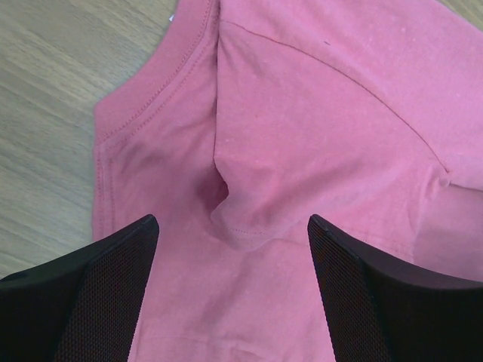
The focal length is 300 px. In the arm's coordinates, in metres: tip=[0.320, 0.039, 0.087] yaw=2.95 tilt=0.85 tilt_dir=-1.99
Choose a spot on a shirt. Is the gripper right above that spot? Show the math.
Shirt: at (317, 113)
Where the gripper would land: (211, 205)
Gap right in the picture ≈ 0.083 m
Gap up in the picture ≈ 0.070 m
Picture right, in the arm's axes = (cos(yaw), sin(yaw)) = (cos(2.95), sin(2.95)) = (-0.982, 0.190)
Picture up, in the arm's axes = (-sin(yaw), cos(yaw)) = (-0.190, -0.982)
Move = gap right · picture right + gap up · picture up = 0.083 · (-0.982, 0.190) + 0.070 · (-0.190, -0.982) = (-0.095, -0.053) m
New position = tip + move = (0.320, 0.039) + (-0.095, -0.053) = (0.225, -0.014) m
Distance to move = √((-0.095)² + (-0.053)²) = 0.109 m
Lined up (within 0.02 m)? 0.109 ≥ 0.02, so no
